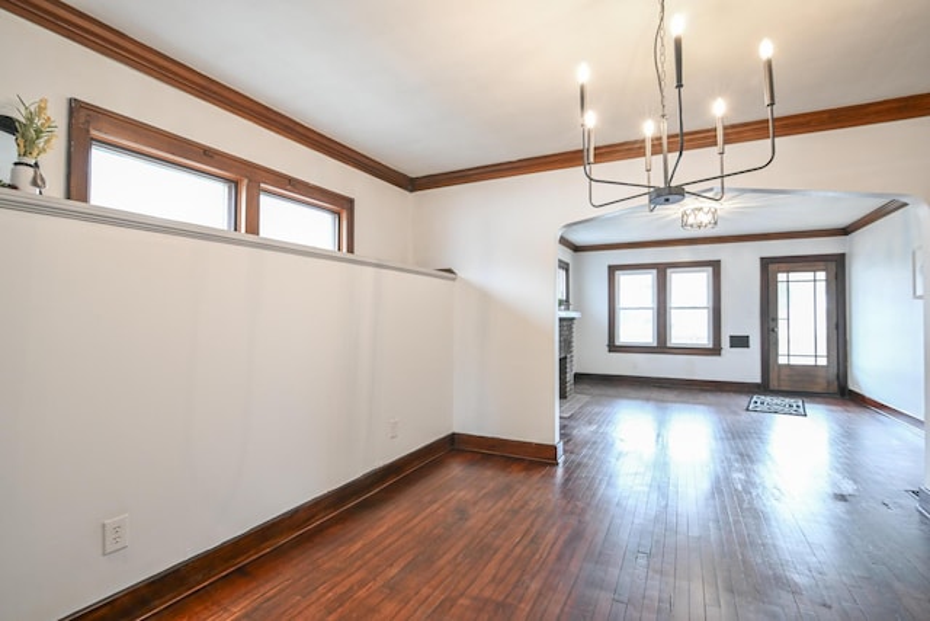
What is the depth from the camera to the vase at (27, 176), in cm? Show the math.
Edges: (10, 180), (45, 180)
Real size across the line of sight: about 13.7 cm
Size in pixels = 45 - 10 = 35 px
Focal length: about 450 px
Depth = focal length * real size / size in pixels = 450 * 13.7 / 35 = 176.1 cm
